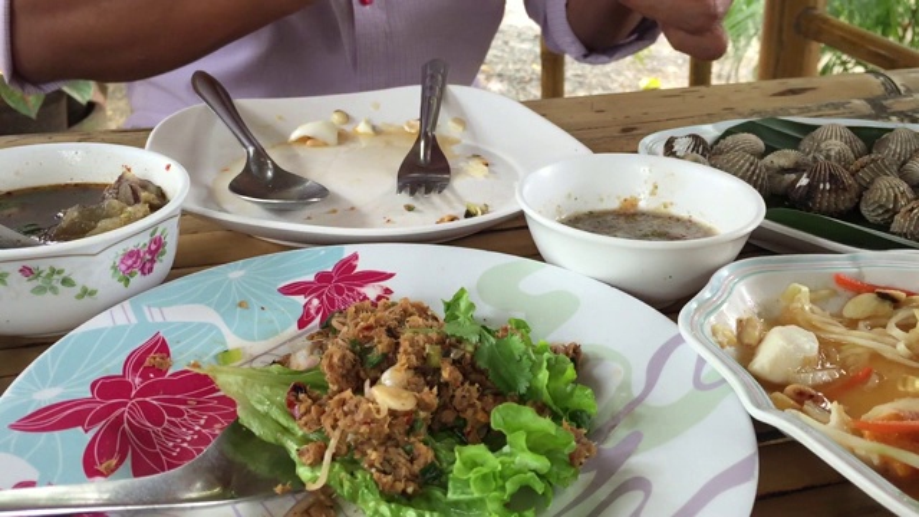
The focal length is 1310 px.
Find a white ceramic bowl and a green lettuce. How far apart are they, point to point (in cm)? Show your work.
White ceramic bowl: at (649, 191), depth ≈ 65.0 cm
Green lettuce: at (521, 362), depth ≈ 52.9 cm
Difference across the image ≈ 10.2 cm
Depth difference = 65.0 − 52.9 = 12.1 cm
Total distance = √(difference across the image² + depth difference²) = √(10.2² + 12.1²) = 15.8 cm
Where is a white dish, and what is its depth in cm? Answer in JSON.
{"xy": [366, 162], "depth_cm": 74.2}
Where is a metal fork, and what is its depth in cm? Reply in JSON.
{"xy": [427, 147], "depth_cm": 73.4}
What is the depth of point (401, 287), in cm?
60.4
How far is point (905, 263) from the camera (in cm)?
58.0
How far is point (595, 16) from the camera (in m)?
0.957
